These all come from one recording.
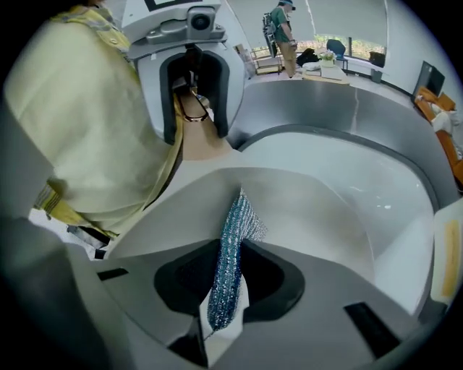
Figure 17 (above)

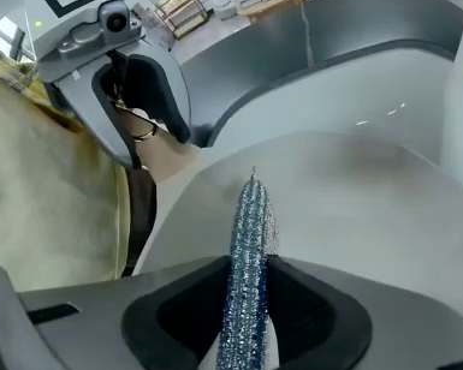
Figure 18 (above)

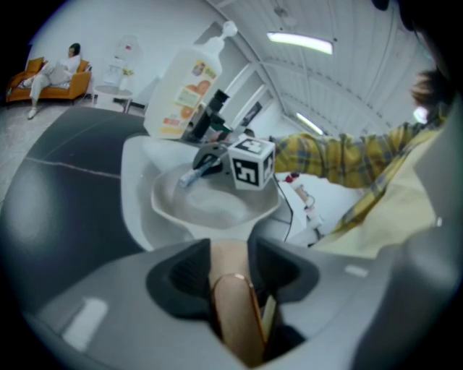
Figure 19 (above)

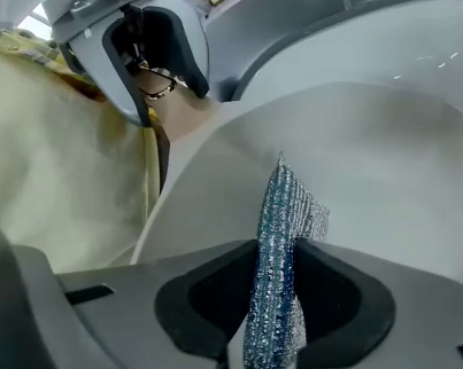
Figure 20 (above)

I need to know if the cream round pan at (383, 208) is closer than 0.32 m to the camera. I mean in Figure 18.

Yes

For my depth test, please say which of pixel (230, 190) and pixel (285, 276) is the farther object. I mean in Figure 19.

Pixel (230, 190)

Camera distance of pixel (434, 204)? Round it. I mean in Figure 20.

About 0.10 m

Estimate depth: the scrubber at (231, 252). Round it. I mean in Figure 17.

About 0.09 m

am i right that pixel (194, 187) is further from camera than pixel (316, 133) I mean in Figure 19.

No

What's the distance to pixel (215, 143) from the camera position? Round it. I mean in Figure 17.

About 0.11 m

